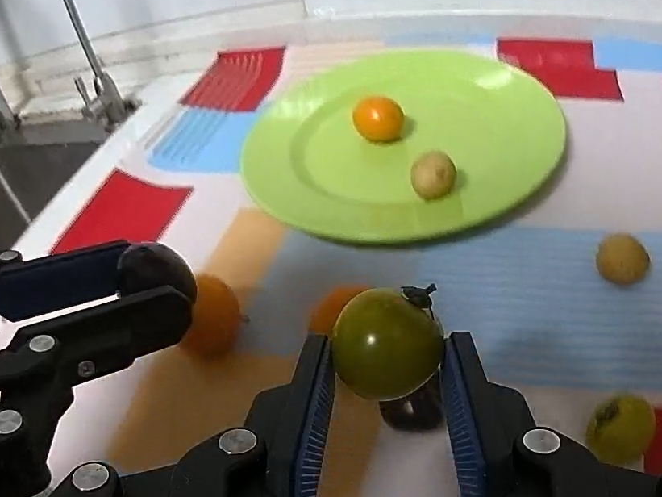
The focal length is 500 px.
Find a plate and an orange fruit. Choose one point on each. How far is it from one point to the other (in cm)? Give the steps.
Plate: at (300, 184), depth ≈ 31.1 cm
Orange fruit: at (378, 119), depth ≈ 32.5 cm
Gap across the image ≈ 6.6 cm
Depth gap = 32.5 − 31.1 = 1.4 cm
Distance = √(gap across the image² + depth gap²) = √(6.6² + 1.4²) = 6.7 cm
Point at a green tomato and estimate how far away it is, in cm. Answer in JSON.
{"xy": [386, 343], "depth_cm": 10.9}
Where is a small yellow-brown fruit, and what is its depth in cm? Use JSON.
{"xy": [433, 173], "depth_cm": 27.3}
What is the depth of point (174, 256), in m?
0.138
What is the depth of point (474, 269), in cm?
25.3
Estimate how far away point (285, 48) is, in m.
0.471
